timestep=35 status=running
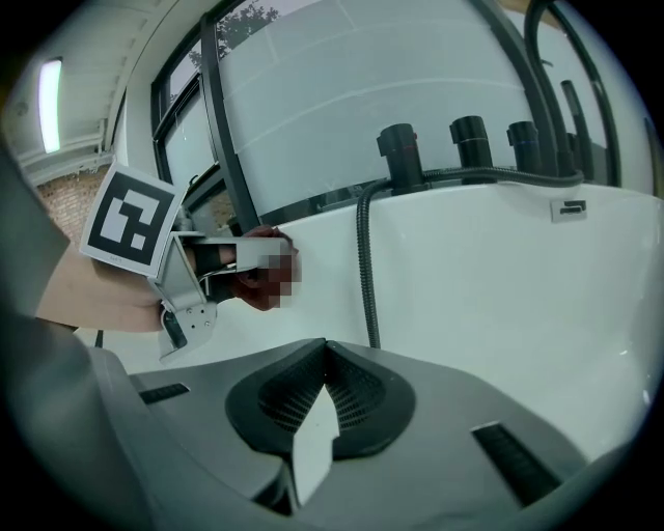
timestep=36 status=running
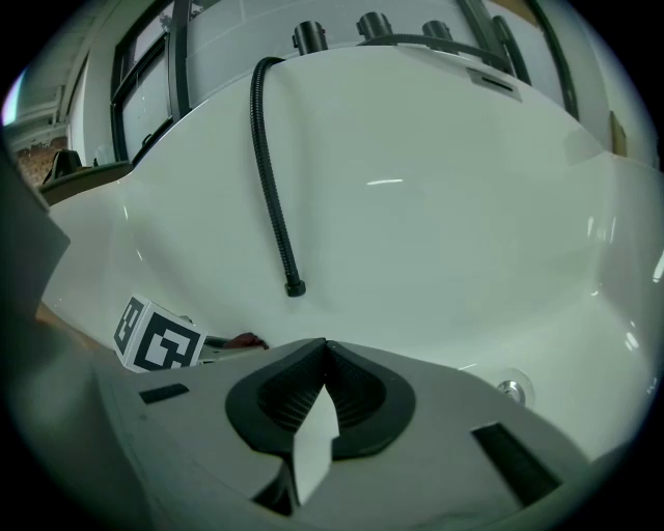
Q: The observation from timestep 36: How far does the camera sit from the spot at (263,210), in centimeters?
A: Approximately 17 centimetres.
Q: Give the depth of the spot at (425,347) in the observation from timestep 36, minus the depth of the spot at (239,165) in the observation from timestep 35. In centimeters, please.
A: -50 centimetres.
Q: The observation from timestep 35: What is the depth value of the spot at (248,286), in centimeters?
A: Approximately 16 centimetres.
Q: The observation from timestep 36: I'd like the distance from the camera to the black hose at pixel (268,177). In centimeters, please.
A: Approximately 13 centimetres.
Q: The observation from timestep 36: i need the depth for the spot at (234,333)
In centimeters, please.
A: Approximately 24 centimetres.
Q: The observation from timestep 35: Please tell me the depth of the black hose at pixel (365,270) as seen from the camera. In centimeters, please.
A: Approximately 16 centimetres.
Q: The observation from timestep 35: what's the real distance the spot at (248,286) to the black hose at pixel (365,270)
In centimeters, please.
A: Approximately 13 centimetres.
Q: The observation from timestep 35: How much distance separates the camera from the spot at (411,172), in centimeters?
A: Approximately 15 centimetres.
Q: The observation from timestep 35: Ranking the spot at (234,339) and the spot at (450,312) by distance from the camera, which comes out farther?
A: The spot at (234,339).
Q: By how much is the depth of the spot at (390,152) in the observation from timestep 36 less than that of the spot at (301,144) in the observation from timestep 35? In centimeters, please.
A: 46 centimetres.
